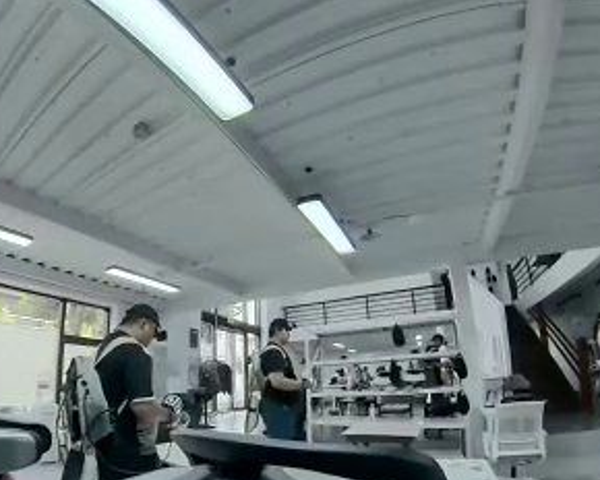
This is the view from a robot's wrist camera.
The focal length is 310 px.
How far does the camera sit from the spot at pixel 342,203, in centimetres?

334.1

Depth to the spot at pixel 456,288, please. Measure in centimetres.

416.9

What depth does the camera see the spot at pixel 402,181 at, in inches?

119.1

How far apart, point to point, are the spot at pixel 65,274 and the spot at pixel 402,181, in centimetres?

488.3

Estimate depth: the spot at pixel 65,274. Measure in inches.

161.4

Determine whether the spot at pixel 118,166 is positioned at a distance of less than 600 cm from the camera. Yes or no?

Yes.

